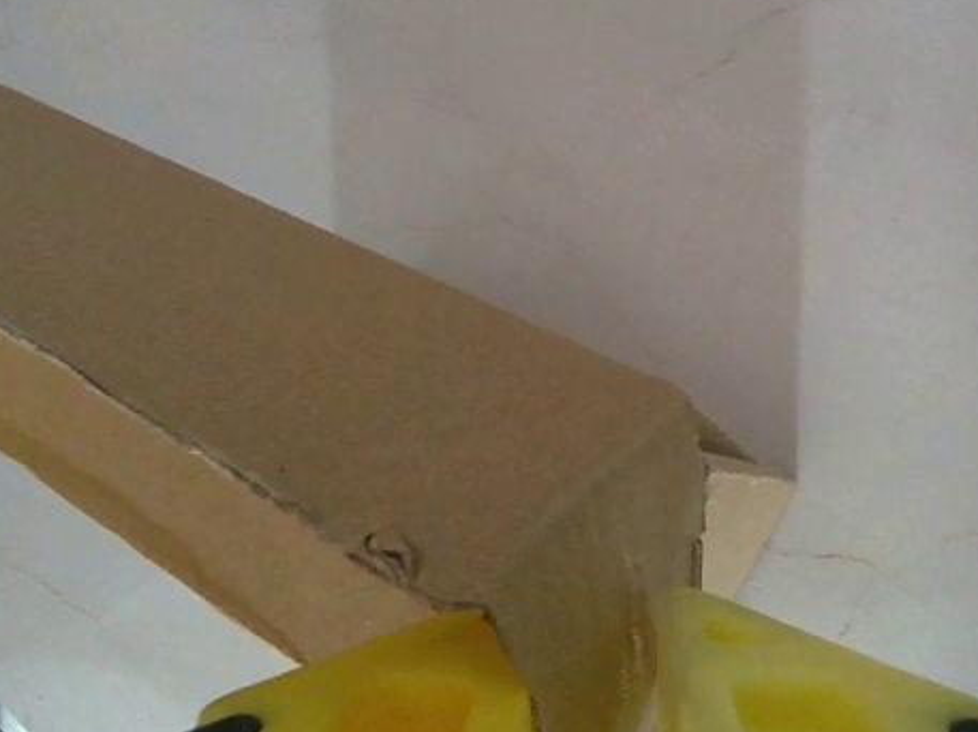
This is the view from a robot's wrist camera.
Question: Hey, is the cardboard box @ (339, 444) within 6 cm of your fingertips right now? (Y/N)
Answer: Y

